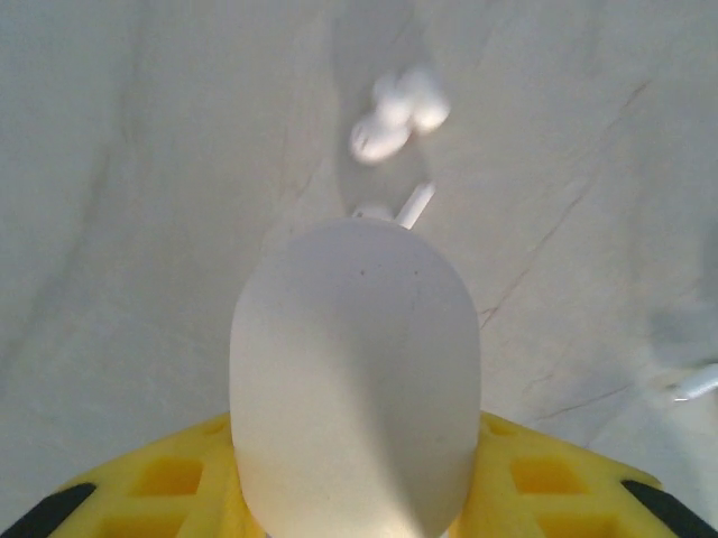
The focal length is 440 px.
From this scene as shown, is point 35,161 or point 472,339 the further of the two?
point 35,161

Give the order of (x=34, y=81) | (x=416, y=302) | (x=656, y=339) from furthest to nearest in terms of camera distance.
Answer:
(x=34, y=81) → (x=656, y=339) → (x=416, y=302)

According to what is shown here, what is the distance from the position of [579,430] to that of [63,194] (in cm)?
20.5

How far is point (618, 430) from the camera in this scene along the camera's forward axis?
147 mm

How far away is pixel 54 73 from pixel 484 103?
0.166 meters

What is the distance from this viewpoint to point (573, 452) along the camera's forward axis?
2.68 inches

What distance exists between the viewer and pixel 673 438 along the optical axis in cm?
14.6

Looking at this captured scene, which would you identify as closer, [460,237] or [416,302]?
[416,302]

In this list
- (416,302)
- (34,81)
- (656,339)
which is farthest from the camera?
(34,81)

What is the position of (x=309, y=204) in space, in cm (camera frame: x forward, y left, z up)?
(16.0, 1.6, 2.4)

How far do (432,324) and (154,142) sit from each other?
0.143 metres

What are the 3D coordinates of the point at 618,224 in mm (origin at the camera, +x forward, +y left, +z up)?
(153, -93, 16)

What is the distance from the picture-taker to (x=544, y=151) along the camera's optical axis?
0.157 m

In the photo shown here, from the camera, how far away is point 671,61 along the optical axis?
157 mm

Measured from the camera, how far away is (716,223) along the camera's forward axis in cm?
15.1

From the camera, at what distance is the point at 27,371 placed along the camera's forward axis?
161 millimetres

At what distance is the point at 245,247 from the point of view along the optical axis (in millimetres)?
160

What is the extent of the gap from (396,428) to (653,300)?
0.426 ft

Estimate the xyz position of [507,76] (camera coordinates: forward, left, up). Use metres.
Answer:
(0.160, -0.057, 0.071)

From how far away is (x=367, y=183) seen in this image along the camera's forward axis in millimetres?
159

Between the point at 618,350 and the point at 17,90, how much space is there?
0.800 ft

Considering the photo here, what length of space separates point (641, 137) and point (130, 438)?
0.695 ft

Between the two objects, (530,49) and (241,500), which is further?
(530,49)
